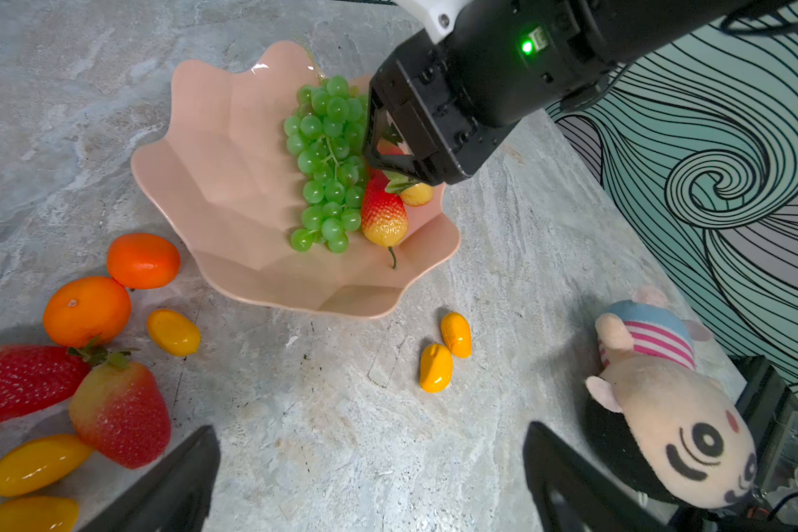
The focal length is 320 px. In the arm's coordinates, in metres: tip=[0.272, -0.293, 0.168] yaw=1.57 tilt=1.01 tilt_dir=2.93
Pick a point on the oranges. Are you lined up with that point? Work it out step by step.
Oranges: pixel (87, 310)
Spot straight below the gripper: (297, 444)
Gap right in the picture ≈ -0.137 m
Gap up in the picture ≈ 0.067 m
Picture right, in the arm's axes = (cos(yaw), sin(yaw)) = (cos(1.57), sin(1.57)) = (0.001, 1.000)
Picture up, in the arm's axes = (-sin(yaw), cos(yaw)) = (-1.000, 0.001)
Move = gap right * picture right + gap up * picture up = -0.137 * (0.001, 1.000) + 0.067 * (-1.000, 0.001) = (-0.067, -0.137) m
Goal = tip + move = (0.272, -0.293) + (-0.067, -0.137) = (0.205, -0.430) m
Length of the move = sqrt((-0.067)^2 + (-0.137)^2) = 0.153 m
Lined up (within 0.02 m)? 0.153 >= 0.02, so no
